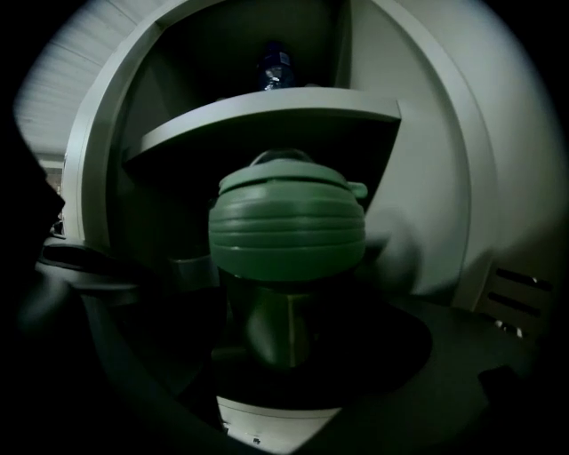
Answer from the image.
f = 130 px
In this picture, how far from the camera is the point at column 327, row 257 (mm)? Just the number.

60

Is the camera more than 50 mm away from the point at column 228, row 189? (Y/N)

Y

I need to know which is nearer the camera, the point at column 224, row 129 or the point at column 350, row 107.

point at column 350, row 107

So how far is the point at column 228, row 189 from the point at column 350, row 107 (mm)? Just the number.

100

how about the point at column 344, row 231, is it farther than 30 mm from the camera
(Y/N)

Y

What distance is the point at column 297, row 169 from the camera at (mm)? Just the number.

64

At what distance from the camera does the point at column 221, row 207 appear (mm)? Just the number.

72

